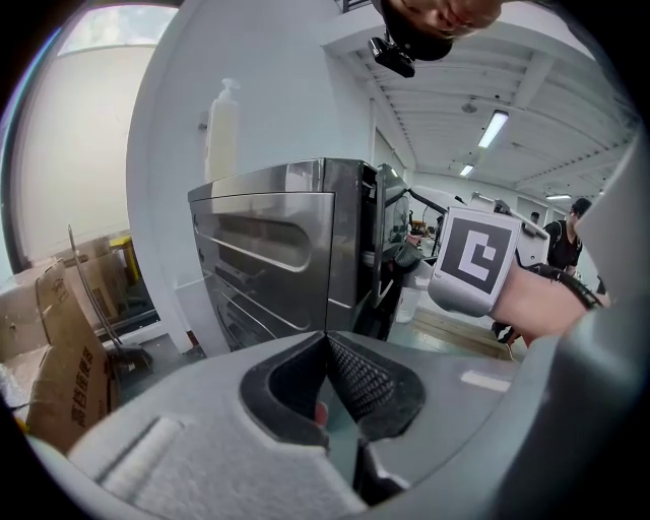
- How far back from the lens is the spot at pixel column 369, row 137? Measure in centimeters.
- 168.0 centimeters
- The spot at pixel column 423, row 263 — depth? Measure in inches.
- 4.9 inches
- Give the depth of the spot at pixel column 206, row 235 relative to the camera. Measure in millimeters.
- 296 millimeters
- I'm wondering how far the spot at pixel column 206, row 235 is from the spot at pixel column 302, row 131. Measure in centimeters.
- 105.8 centimeters
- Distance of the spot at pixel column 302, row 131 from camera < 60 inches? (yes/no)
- yes
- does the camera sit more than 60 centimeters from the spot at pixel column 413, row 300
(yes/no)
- yes
